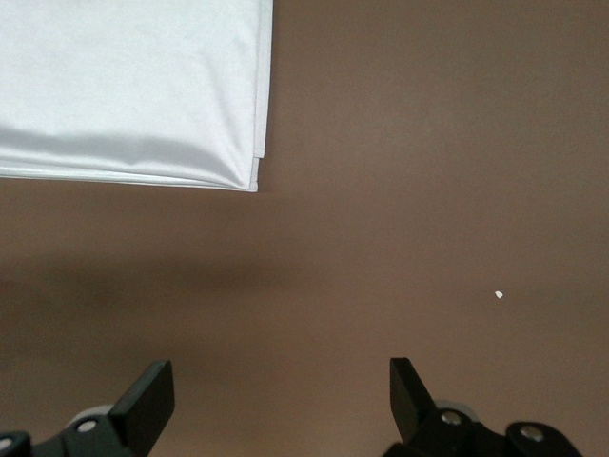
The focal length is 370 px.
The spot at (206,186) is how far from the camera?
~0.413 m

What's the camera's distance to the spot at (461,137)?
~0.411 m

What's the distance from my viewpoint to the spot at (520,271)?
~0.440 m

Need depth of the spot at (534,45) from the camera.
~0.394 m

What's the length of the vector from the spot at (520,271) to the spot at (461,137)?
~0.178 m

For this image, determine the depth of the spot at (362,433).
~0.476 m

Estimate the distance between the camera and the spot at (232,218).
~0.426 m

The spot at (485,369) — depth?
~0.462 m

